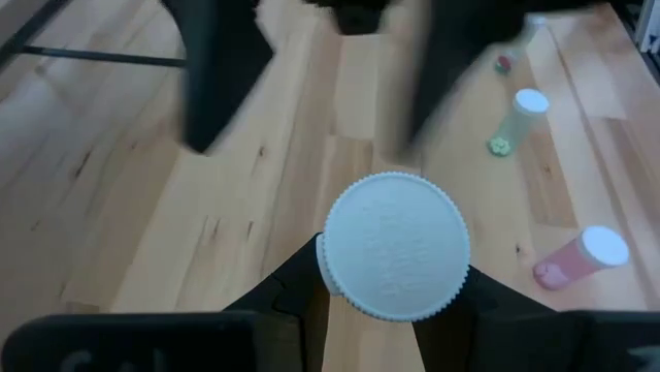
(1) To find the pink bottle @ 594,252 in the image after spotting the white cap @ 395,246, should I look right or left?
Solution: right
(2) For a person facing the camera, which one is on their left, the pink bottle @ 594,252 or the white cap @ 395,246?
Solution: the pink bottle
